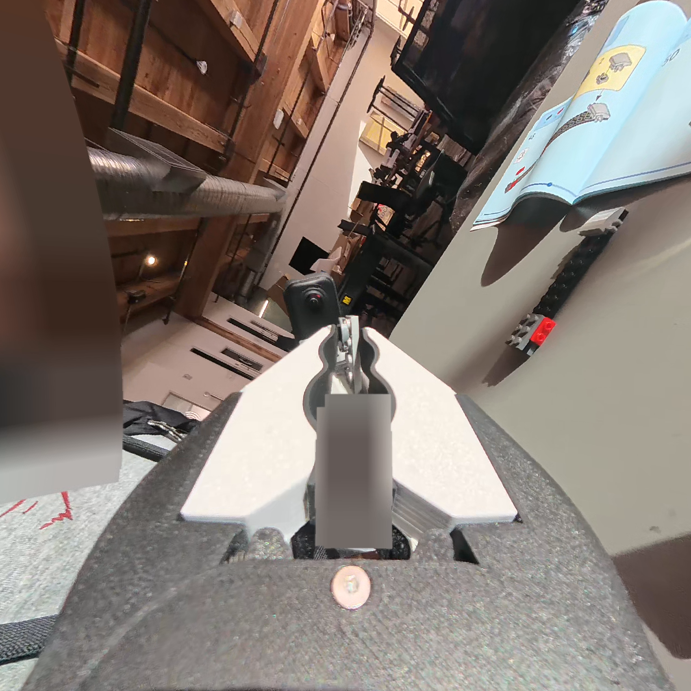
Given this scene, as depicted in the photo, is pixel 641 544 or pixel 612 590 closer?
pixel 612 590

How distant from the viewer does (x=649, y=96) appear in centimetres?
21.4

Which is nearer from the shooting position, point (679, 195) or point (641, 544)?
point (641, 544)

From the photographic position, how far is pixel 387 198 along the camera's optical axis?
3.284 metres

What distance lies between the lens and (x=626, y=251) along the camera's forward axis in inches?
6.92

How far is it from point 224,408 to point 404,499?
5.2 centimetres

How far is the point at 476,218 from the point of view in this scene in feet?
1.353

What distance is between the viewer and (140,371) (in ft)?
14.437

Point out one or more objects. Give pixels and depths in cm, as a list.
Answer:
- ribbed silver duct (181, 197): 331.0 cm
- open instruction booklet (621, 111): 22.7 cm

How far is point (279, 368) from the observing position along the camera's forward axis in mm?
105

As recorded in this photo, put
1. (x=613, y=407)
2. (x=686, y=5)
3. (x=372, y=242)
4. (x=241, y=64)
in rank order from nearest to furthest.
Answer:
(x=613, y=407) < (x=686, y=5) < (x=372, y=242) < (x=241, y=64)

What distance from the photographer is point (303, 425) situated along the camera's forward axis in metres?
0.084

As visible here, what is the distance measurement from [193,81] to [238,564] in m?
5.560

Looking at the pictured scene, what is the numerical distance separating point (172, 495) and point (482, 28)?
1.452 m

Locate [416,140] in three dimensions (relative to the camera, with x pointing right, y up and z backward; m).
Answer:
(0.735, 2.108, -3.507)

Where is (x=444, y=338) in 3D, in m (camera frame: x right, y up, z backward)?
(0.101, 0.006, -0.334)

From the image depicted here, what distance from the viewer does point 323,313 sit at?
0.284m

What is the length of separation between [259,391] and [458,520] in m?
0.061
